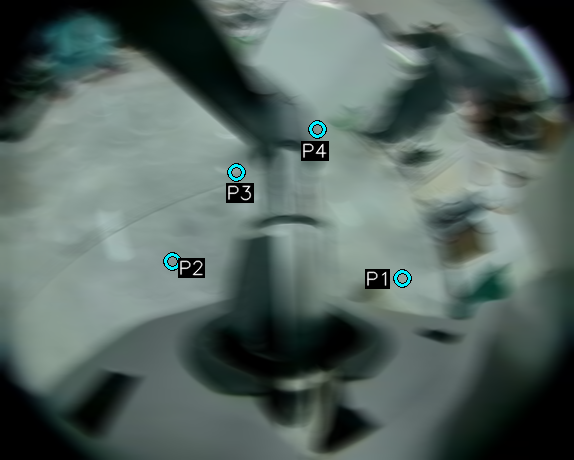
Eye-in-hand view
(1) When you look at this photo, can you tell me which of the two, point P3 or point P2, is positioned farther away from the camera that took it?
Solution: point P3
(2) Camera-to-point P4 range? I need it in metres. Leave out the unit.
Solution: 0.450
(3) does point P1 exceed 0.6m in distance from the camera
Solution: No.
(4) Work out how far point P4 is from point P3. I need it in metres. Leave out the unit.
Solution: 0.444
